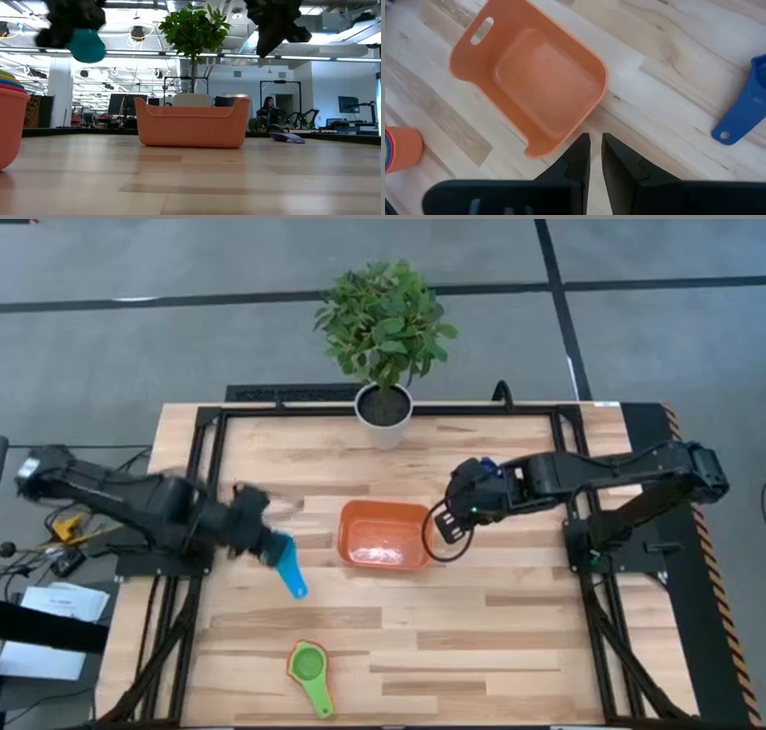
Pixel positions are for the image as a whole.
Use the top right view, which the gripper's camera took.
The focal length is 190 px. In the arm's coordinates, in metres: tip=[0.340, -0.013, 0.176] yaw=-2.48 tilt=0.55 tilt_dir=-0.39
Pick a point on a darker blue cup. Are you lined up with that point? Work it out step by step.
Darker blue cup: at (742, 107)
Spot straight below the gripper: (622, 135)
Offset right in the image ≈ 0.147 m
Offset up in the image ≈ 0.035 m
Image right, in the arm's axes = (cos(yaw), sin(yaw)) = (cos(-2.48), sin(-2.48)) = (-0.789, -0.614)
Image up, in the arm's axes = (-sin(yaw), cos(yaw)) = (0.614, -0.789)
Move = offset right × image right + offset up × image up = 0.147 × (-0.789, -0.614) + 0.035 × (0.614, -0.789) = (-0.094, -0.118) m
New position = tip + move = (0.340, -0.013) + (-0.094, -0.118) = (0.246, -0.131) m
Length of the move = √((-0.094)² + (-0.118)²) = 0.151 m
Lined up (within 0.02 m)? 0.151 ≥ 0.02, so no
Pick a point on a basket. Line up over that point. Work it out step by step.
Basket: at (463, 59)
Spot straight below the gripper: (622, 135)
Offset right in the image ≈ -0.217 m
Offset up in the image ≈ 0.108 m
Image right, in the arm's axes = (cos(yaw), sin(yaw)) = (cos(-2.48), sin(-2.48)) = (-0.789, -0.614)
Image up, in the arm's axes = (-sin(yaw), cos(yaw)) = (0.614, -0.789)
Move = offset right × image right + offset up × image up = -0.217 × (-0.789, -0.614) + 0.108 × (0.614, -0.789) = (0.238, 0.048) m
New position = tip + move = (0.340, -0.013) + (0.238, 0.048) = (0.578, 0.035) m
Length of the move = √(0.238² + 0.048²) = 0.243 m
Lined up to begin with (within 0.02 m)? 0.243 ≥ 0.02, so no
